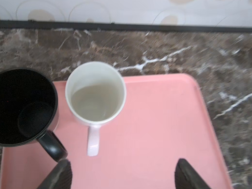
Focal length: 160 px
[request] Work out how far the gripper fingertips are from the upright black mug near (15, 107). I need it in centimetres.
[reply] 23.0
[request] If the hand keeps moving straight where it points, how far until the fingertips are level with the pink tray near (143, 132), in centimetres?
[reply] 17.1
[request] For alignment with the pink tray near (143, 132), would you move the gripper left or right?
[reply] right
